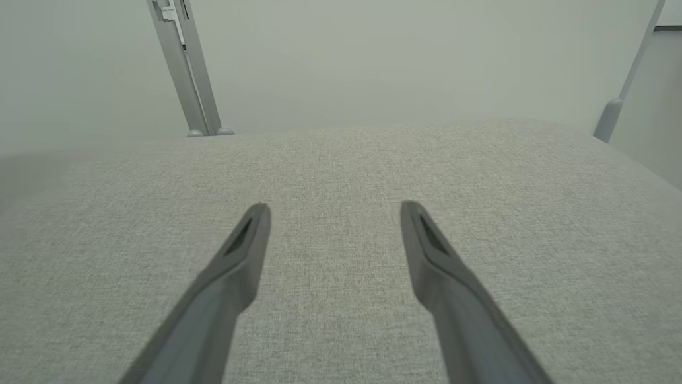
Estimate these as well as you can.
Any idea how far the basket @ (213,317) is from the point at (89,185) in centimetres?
I don't see the basket anywhere in the frame.

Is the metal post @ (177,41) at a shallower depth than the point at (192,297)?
no

